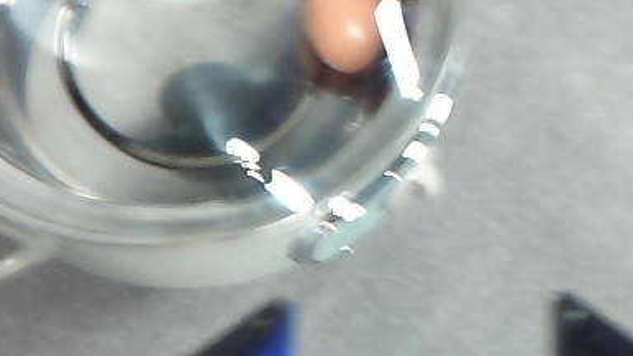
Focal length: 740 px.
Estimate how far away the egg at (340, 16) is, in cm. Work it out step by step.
Physical size ≈ 3.8 cm
Edge pixels: (302, 15), (374, 17)
Size in the image = √((374 - 302)² + (17 - 15)²) = 72 px
Depth = focal length × physical size / size in the image = 740 × 3.8 / 72 = 39.1 cm
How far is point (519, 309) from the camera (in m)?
0.434
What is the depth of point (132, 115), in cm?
38.6
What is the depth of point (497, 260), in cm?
43.9
